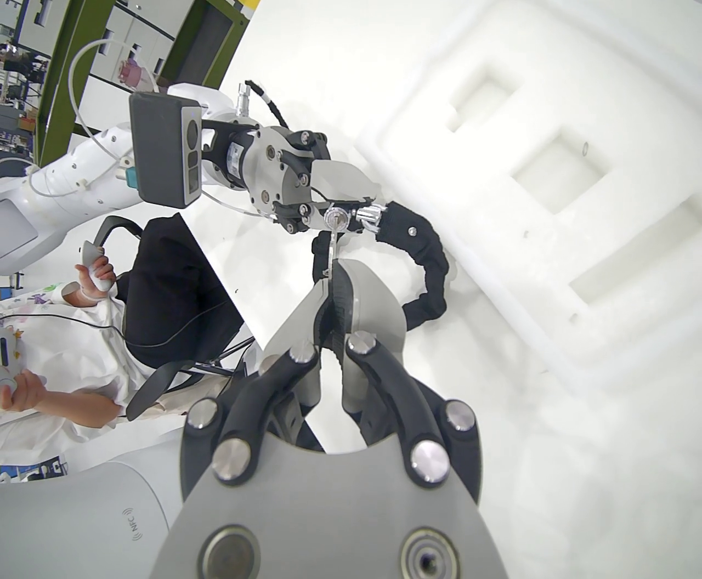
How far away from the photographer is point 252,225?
0.436 m

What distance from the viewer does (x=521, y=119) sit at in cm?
20.4

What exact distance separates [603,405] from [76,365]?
100.8cm

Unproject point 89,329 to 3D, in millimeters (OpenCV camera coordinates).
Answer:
(-657, 133, 642)

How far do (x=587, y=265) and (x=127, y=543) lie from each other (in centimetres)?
53.9

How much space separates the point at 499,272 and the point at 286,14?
0.476 metres

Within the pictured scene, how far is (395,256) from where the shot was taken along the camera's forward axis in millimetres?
305

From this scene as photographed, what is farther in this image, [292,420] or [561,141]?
[561,141]

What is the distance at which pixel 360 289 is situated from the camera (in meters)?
0.107

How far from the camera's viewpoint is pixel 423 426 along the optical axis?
0.062 metres

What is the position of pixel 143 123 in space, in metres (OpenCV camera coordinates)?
(-0.117, -0.092, 0.146)

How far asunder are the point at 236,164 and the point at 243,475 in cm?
24.9

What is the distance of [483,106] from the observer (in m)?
0.230

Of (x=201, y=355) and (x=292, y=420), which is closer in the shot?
(x=292, y=420)

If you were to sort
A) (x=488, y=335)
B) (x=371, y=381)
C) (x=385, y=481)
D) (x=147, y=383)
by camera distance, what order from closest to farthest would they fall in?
(x=385, y=481) < (x=371, y=381) < (x=488, y=335) < (x=147, y=383)

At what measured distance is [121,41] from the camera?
1.101 m

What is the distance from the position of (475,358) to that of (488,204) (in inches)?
6.06

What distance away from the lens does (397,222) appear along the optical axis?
0.676 feet

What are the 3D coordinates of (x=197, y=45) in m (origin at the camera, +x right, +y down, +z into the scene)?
(-0.498, -0.803, 0.834)

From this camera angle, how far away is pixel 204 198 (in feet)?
1.661

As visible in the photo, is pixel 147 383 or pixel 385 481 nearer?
pixel 385 481

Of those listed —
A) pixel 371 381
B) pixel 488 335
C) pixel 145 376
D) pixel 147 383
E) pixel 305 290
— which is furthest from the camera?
pixel 145 376

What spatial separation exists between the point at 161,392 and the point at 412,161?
2.293 feet
